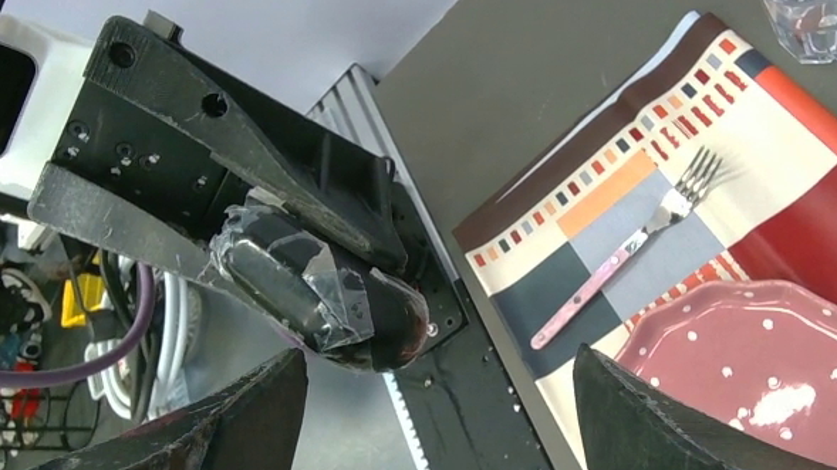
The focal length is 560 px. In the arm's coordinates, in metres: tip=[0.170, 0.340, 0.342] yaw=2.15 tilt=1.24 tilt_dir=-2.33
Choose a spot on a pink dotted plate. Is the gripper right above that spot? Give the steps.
Pink dotted plate: pixel (768, 367)
Going straight down, the gripper lands at: (440, 361)
Gap right in the picture: about 0.055 m
Gap up in the picture: about 0.035 m
Picture right, in the arm's axes = (cos(yaw), sin(yaw)) = (cos(2.15), sin(2.15)) = (-0.547, 0.837)
Picture up, in the arm's axes = (-sin(yaw), cos(yaw)) = (-0.837, -0.547)
Move = gap right * picture right + gap up * picture up = 0.055 * (-0.547, 0.837) + 0.035 * (-0.837, -0.547) = (-0.059, 0.027) m
Goal = tip + move = (0.170, 0.340) + (-0.059, 0.027) = (0.111, 0.367) m
Length of the move = sqrt((-0.059)^2 + 0.027^2) = 0.065 m
Lined up (within 0.02 m)? 0.065 >= 0.02, so no
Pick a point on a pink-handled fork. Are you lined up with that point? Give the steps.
Pink-handled fork: pixel (608, 270)
Going straight down, the gripper lands at: (440, 361)
Gap right in the picture: about -0.051 m, after correcting for the viewing angle (in raw pixels, the point is right of the landing spot)
Gap up in the picture: about 0.125 m
Picture right, in the arm's axes = (cos(yaw), sin(yaw)) = (cos(2.15), sin(2.15)) = (-0.547, 0.837)
Picture up, in the arm's axes = (-sin(yaw), cos(yaw)) = (-0.837, -0.547)
Move = gap right * picture right + gap up * picture up = -0.051 * (-0.547, 0.837) + 0.125 * (-0.837, -0.547) = (-0.077, -0.111) m
Goal = tip + move = (0.170, 0.340) + (-0.077, -0.111) = (0.093, 0.229) m
Length of the move = sqrt((-0.077)^2 + (-0.111)^2) = 0.135 m
Lined up (within 0.02 m)? 0.135 >= 0.02, so no
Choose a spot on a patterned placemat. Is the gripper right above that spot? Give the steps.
Patterned placemat: pixel (795, 154)
Going straight down, the gripper lands at: (440, 361)
Gap right in the picture: about 0.096 m
Gap up in the picture: about 0.187 m
Picture right, in the arm's axes = (cos(yaw), sin(yaw)) = (cos(2.15), sin(2.15)) = (-0.547, 0.837)
Picture up, in the arm's axes = (-sin(yaw), cos(yaw)) = (-0.837, -0.547)
Move = gap right * picture right + gap up * picture up = 0.096 * (-0.547, 0.837) + 0.187 * (-0.837, -0.547) = (-0.209, -0.022) m
Goal = tip + move = (0.170, 0.340) + (-0.209, -0.022) = (-0.039, 0.318) m
Length of the move = sqrt((-0.209)^2 + (-0.022)^2) = 0.210 m
Lined up (within 0.02 m)? 0.210 >= 0.02, so no
